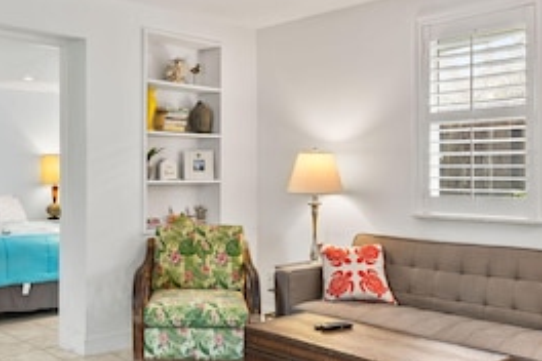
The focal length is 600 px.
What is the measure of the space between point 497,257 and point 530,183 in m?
0.48

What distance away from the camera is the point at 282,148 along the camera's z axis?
5.04m

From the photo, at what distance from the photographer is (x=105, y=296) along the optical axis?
13.4 feet

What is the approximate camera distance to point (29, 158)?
279 inches

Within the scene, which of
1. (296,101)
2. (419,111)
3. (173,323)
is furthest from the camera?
(296,101)

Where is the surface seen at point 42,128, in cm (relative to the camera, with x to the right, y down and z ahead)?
(-288, -65, 721)

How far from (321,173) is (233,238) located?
31.5 inches

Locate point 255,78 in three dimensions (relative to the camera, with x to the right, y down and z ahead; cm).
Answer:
(-16, -88, 523)

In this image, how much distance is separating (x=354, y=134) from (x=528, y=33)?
133 cm

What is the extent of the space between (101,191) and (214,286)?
1.02 m

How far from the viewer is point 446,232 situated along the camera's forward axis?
13.2 feet

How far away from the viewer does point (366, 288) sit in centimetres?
378

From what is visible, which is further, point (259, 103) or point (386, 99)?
point (259, 103)

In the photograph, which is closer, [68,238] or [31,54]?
[68,238]

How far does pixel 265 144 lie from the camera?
5.16 meters

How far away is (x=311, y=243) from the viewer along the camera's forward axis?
189 inches

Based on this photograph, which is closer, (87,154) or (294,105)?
(87,154)

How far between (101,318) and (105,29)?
2.03 m

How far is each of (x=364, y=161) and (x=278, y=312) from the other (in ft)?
4.37

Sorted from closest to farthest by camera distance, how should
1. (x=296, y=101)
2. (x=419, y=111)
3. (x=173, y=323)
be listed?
(x=173, y=323), (x=419, y=111), (x=296, y=101)

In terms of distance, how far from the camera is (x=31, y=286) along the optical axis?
16.2ft

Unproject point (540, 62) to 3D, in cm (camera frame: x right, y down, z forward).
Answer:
(153, -68, 363)

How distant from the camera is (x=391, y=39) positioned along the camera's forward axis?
4313 millimetres
